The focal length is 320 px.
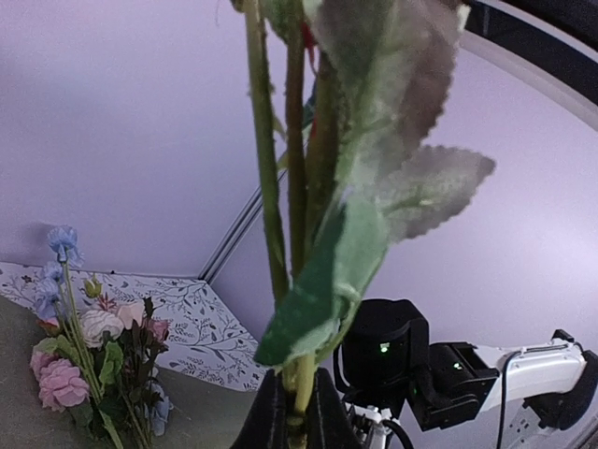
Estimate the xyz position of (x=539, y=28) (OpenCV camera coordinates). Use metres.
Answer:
(1.411, -1.111, 1.236)

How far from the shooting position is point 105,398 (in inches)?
11.33

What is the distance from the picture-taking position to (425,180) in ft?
0.228

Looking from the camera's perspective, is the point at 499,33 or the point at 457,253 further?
the point at 499,33

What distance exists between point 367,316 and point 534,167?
2.036 feet

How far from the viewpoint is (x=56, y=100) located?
34.0 centimetres

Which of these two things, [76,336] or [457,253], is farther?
[457,253]

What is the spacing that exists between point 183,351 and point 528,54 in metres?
2.455

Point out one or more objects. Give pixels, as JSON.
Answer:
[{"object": "raised stem", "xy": [266, 187]}]

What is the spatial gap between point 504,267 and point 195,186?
0.689 m

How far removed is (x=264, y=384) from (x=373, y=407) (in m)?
0.198

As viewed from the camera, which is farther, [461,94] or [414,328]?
[461,94]

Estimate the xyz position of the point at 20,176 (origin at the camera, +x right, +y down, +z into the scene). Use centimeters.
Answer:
(-41.5, -6.6, 35.1)

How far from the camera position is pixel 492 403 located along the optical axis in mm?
242

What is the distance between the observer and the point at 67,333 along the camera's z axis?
12.70 inches

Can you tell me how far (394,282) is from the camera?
670 mm

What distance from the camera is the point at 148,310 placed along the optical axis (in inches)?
16.47

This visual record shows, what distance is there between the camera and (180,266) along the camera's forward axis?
781 millimetres
